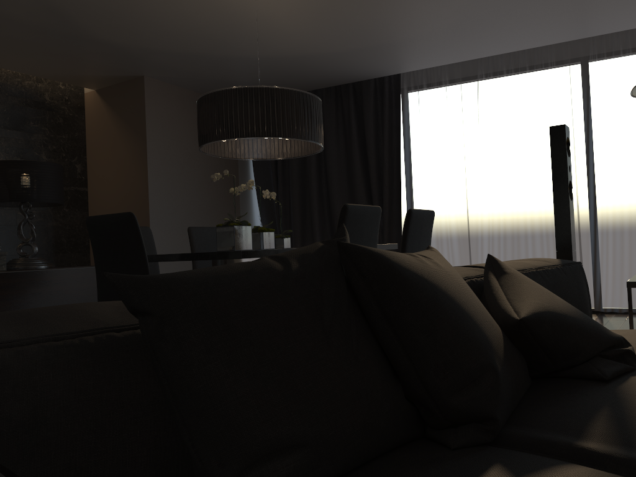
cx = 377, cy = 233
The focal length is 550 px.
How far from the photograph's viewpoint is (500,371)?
96 cm

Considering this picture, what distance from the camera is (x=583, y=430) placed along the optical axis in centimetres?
88

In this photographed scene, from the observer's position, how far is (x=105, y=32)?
4.24 meters

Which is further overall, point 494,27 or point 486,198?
point 486,198

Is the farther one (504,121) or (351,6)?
(504,121)

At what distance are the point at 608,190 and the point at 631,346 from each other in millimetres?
4271

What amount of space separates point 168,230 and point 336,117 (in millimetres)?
2214

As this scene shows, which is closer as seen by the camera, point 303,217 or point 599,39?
point 599,39

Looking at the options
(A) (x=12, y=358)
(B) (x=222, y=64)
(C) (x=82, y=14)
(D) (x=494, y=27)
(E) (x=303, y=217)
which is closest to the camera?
(A) (x=12, y=358)

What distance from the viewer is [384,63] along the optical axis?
5.27 metres

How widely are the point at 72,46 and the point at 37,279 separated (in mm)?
1955

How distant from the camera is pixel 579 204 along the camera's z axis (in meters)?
5.30

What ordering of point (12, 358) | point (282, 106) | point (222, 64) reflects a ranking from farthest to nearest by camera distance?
point (222, 64), point (282, 106), point (12, 358)

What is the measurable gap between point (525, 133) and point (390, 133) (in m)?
1.43

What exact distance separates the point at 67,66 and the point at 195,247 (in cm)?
228

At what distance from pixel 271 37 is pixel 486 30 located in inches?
70.4

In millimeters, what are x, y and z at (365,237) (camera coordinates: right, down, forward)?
(-65, 23, 2823)

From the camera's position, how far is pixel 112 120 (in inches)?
218

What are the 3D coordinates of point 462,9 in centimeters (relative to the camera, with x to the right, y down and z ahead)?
(64, -169, 412)

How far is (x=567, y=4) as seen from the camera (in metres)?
4.12

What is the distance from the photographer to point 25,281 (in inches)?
177

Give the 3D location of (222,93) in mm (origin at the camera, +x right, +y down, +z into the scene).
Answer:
(-914, -821, 3214)

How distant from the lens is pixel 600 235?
5.25 metres
